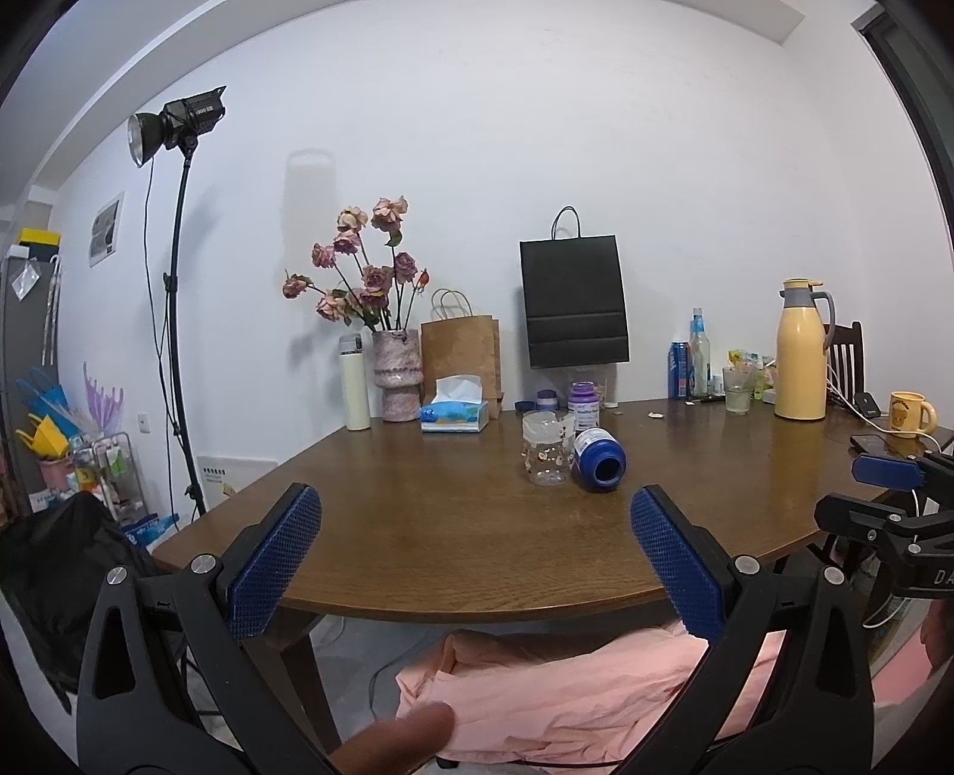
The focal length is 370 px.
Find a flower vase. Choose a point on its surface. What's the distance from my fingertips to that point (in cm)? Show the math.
Where the fingertips would meet: at (474, 474), depth ≈ 13.1 cm
Flower vase: at (399, 372), depth ≈ 91.6 cm
Ahead = object depth - fingertip depth = 91.6 - 13.1 = 78.5 cm
Right of the fingertips ≈ -19.1 cm
Down from the fingertips ≈ -5.0 cm
Total distance = √(ahead² + right² + down²) = √(78.5² + (-19.1)² + (-5.0)²) = 80.9 cm
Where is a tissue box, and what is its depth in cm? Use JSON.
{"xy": [439, 415], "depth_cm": 79.3}
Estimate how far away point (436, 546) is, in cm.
33.7
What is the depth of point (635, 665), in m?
0.196
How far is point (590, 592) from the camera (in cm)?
24.2
